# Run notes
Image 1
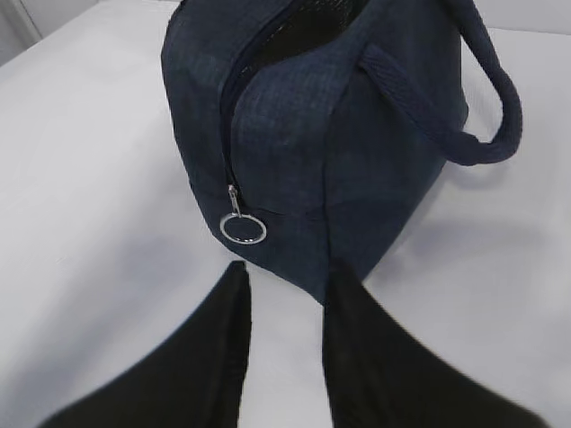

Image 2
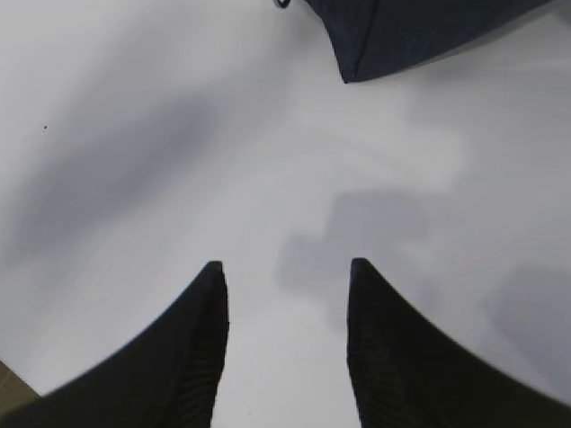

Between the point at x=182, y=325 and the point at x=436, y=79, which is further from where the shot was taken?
the point at x=436, y=79
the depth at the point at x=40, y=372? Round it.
9 inches
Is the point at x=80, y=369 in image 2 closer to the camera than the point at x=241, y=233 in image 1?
yes
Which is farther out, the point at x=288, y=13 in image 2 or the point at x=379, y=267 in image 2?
the point at x=288, y=13 in image 2
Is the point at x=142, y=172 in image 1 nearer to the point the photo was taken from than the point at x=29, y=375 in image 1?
no
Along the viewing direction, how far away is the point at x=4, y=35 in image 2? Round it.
14 inches
